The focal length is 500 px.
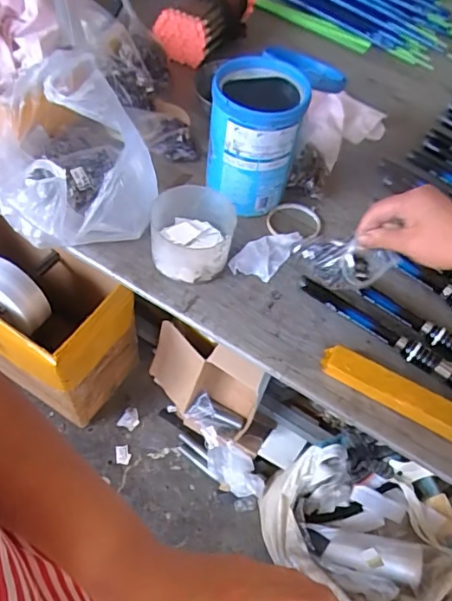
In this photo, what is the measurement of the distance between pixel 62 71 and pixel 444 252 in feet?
1.719

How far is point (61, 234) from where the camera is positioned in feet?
2.212

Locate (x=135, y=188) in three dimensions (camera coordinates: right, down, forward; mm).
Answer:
(-128, -155, 711)

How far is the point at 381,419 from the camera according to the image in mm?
613

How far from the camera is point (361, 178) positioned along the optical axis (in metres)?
0.860

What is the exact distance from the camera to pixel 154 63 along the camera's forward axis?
89.9 cm

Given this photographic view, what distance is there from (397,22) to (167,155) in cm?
66.3

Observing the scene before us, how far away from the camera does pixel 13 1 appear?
2.699 ft

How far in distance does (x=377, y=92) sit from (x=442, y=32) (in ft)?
1.079

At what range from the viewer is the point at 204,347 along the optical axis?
120.5 cm

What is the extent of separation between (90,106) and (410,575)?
89.3cm

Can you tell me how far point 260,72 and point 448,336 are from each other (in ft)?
1.427

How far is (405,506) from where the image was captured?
3.080ft

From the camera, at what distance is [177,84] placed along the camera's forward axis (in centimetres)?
91.1

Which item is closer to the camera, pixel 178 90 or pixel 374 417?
pixel 374 417

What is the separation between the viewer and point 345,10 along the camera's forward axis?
3.754 feet

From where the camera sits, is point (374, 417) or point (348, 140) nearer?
point (374, 417)

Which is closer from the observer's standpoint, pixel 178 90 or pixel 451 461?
pixel 451 461

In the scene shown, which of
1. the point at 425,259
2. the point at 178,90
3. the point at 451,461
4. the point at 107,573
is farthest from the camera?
the point at 178,90

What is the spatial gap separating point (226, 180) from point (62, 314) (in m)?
0.788

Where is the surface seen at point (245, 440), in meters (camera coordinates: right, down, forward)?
(0.051, 0.374, 1.294)

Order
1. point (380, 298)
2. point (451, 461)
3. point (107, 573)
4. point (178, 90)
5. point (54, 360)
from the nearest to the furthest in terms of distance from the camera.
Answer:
point (107, 573)
point (451, 461)
point (380, 298)
point (178, 90)
point (54, 360)

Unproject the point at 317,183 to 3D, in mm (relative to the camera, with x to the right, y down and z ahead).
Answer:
(140, -178, 803)
